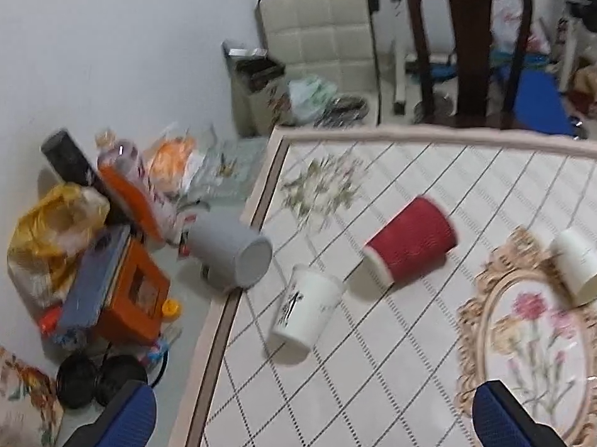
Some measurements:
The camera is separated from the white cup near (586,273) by 40 centimeters.
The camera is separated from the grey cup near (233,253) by 50 centimeters.
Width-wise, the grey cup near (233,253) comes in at 13 centimeters.
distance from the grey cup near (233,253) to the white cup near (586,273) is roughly 46 centimeters
